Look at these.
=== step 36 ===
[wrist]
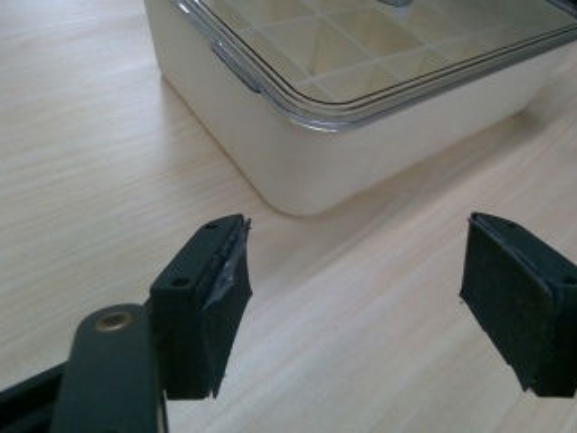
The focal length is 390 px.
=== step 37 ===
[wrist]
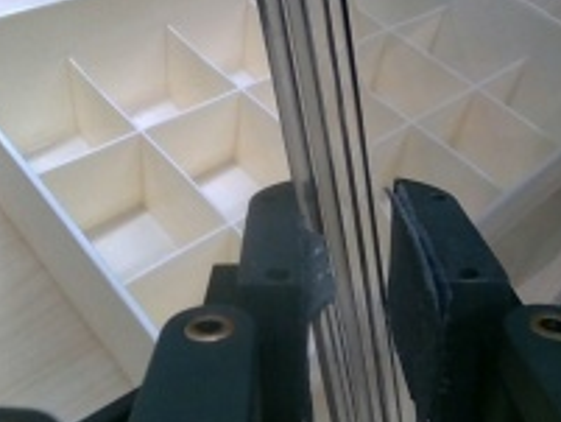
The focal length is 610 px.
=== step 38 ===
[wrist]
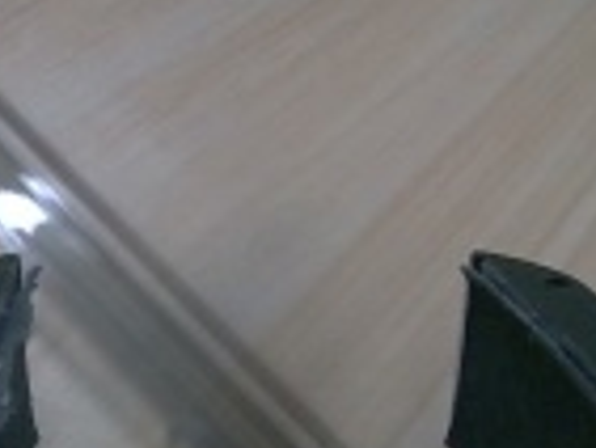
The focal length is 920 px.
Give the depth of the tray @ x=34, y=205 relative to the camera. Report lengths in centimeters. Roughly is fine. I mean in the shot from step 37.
22 cm
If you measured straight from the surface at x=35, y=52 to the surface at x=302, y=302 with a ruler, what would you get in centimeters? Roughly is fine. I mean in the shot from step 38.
5 cm
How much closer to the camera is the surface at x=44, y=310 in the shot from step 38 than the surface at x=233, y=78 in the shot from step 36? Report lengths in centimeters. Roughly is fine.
8 cm
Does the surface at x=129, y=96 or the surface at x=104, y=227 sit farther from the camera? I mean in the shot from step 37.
the surface at x=129, y=96
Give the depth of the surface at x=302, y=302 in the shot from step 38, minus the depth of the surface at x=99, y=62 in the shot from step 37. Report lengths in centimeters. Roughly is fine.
-17 cm
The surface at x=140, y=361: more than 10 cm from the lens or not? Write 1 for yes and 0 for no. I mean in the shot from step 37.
1
